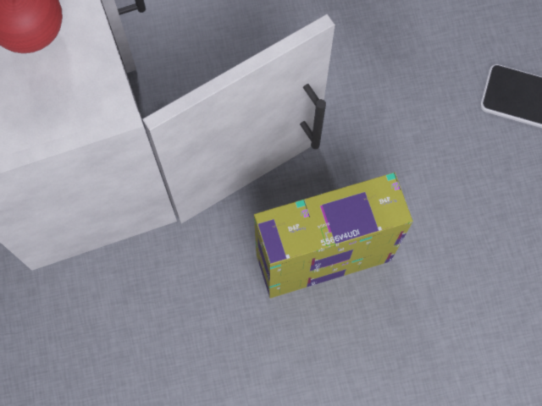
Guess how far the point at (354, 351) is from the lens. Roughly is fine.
about 47 inches
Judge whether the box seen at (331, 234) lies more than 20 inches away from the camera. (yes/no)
yes
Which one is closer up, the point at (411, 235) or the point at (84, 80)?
the point at (84, 80)
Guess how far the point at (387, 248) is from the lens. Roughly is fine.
about 44 inches
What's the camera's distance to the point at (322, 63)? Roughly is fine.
about 40 inches
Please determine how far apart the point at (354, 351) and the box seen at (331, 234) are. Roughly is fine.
about 9 inches
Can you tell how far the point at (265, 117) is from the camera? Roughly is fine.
about 42 inches
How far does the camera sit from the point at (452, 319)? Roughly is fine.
about 47 inches
